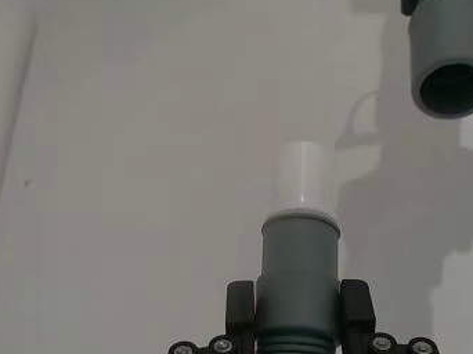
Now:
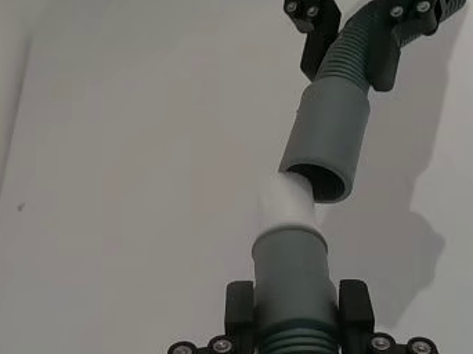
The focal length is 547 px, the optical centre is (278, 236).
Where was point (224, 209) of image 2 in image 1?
[238, 182]
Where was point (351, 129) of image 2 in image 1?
moved
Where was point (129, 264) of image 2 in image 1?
[138, 239]
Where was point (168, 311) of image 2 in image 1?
[179, 285]
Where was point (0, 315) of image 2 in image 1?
[2, 293]
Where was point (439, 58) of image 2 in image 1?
hidden
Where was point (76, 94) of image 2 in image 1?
[83, 72]
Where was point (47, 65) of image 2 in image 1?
[52, 45]
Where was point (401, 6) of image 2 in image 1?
moved
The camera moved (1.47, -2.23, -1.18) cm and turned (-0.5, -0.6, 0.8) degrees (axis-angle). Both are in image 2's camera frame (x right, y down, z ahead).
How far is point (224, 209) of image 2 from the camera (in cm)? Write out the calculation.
Same point in image 1: (238, 182)
Lens distortion: small
With the camera's turn undone = (238, 182) rotated by (0.5, 0.6, -0.8) degrees = (243, 178)
Parallax in y = 178 - 209 = -31 px
Pixels from centre = 178 - 236 = -58 px
Depth = (focal length * move down - pixels from centre * move ahead) / parallax = (547 * (-2.23) - (-58) * (-1.18)) / (-31) = (-1219.81 - 68.44) / (-31) = -1288.25 / (-31) = 41.6 cm
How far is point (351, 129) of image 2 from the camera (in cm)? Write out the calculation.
Same point in image 1: it moved, so can't triangulate
Estimated depth ~ 20.3 cm
